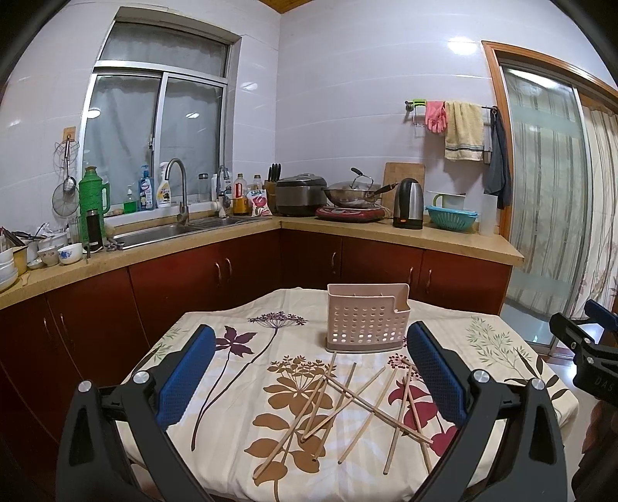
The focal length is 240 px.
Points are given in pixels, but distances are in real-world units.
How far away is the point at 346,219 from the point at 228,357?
2.807 ft

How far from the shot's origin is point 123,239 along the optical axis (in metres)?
0.820

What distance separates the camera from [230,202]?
142.5 centimetres

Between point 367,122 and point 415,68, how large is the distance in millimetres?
543

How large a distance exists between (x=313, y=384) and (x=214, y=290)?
0.678 m

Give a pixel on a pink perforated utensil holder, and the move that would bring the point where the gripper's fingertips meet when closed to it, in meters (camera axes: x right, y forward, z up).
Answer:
(367, 319), offset (0.120, 0.350, -0.090)

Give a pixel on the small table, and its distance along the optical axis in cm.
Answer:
[216, 321], 62.7 cm

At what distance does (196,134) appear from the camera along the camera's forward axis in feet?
4.595

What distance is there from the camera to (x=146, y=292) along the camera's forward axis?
0.693 m

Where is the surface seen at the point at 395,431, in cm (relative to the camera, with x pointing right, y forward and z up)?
(13.8, 29.2, -27.9)

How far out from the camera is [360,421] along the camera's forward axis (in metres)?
0.325

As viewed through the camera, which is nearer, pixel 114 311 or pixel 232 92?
pixel 114 311

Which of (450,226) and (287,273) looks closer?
(450,226)

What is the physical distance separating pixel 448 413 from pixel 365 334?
448mm

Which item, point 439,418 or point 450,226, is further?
point 450,226

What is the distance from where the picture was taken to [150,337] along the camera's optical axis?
71.4 centimetres

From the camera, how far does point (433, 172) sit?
1211mm

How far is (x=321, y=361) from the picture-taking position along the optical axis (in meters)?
0.483

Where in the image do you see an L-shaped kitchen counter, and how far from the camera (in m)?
[348,228], 1.010 m

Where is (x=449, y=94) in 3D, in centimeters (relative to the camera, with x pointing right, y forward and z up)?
(84.0, 98.7, 100.0)
